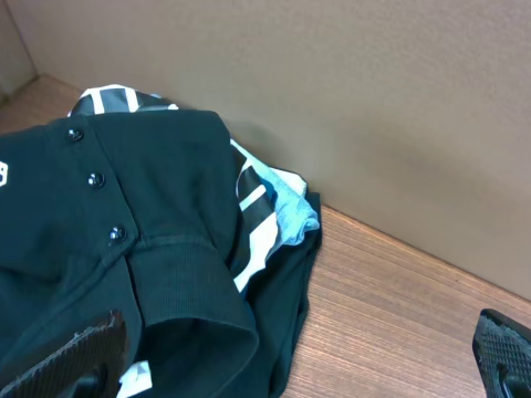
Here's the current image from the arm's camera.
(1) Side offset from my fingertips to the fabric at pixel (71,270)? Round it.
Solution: 16 centimeters left
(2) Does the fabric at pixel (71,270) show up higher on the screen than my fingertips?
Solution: yes
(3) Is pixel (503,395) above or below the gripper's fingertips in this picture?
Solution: below
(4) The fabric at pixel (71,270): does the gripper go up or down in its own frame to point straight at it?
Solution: down
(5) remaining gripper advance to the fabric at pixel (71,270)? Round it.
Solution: ~12 centimeters
